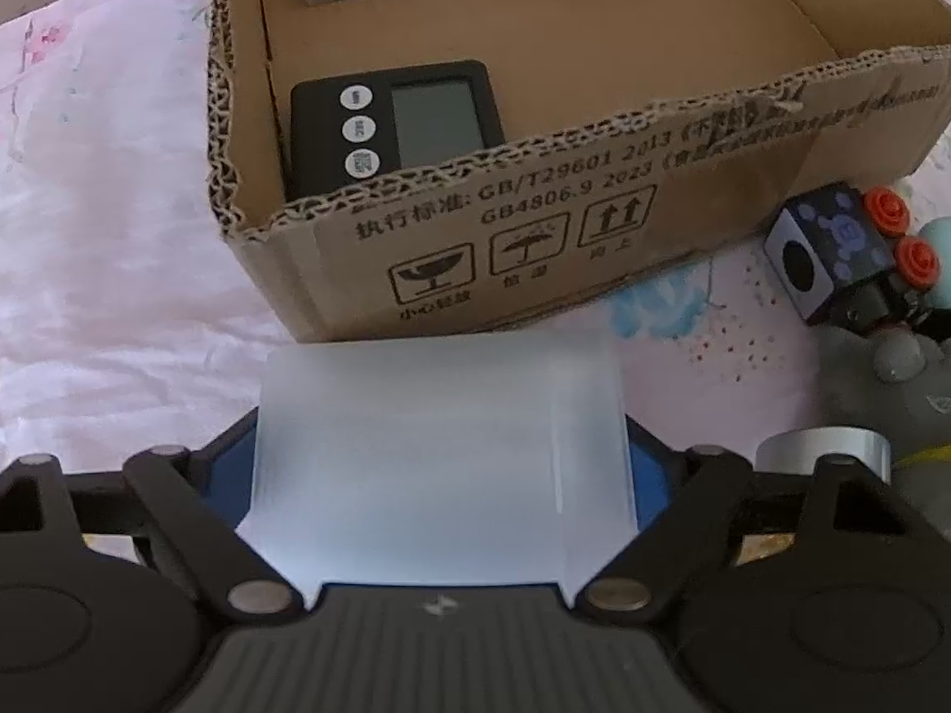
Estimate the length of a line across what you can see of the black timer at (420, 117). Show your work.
True size ≈ 6.8 cm
Opposite edges: (291, 142), (494, 103)
Size in pixels = √((494 − 291)² + (142 − 103)²) = 207 px
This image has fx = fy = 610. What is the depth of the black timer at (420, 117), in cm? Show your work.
Depth = focal length × true size ÷ size in pixels = 610 × 6.8 ÷ 207 = 20.0 cm
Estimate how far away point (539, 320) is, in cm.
18.3
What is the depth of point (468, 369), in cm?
13.4
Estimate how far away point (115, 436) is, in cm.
16.7
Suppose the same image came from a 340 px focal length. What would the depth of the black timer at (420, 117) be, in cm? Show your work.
Depth = focal length × true size ÷ size in pixels = 340 × 6.8 ÷ 207 = 11.2 cm
